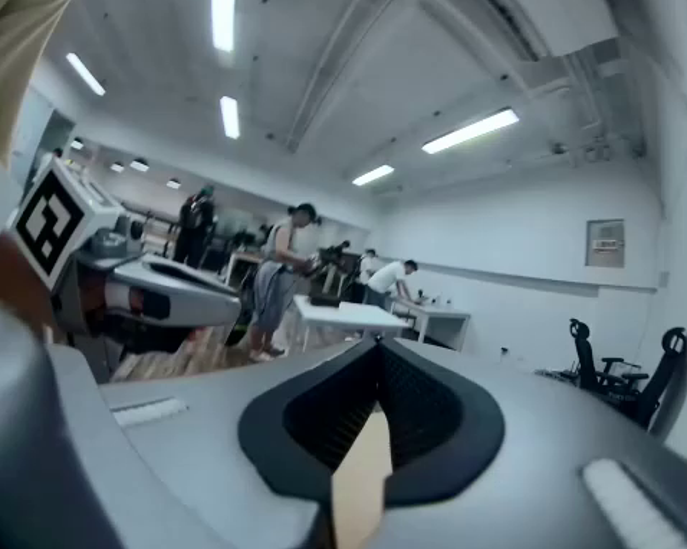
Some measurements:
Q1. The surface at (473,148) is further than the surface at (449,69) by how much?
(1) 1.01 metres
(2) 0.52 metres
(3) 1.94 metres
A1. (1)

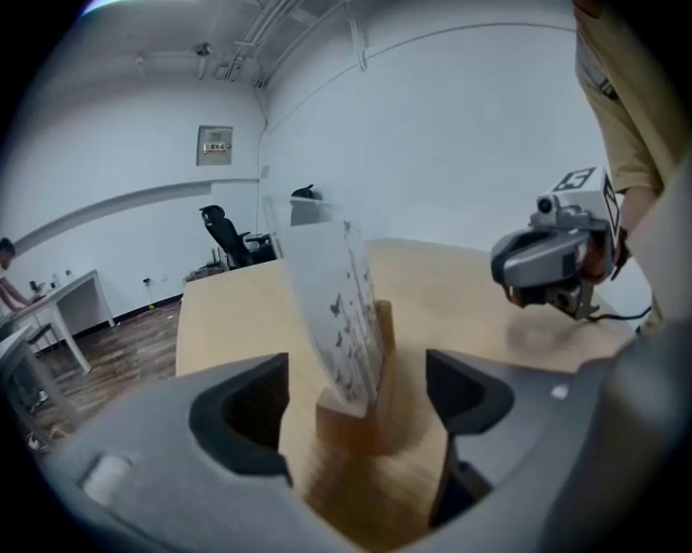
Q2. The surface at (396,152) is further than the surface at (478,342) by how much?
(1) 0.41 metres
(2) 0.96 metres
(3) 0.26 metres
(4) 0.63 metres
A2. (4)

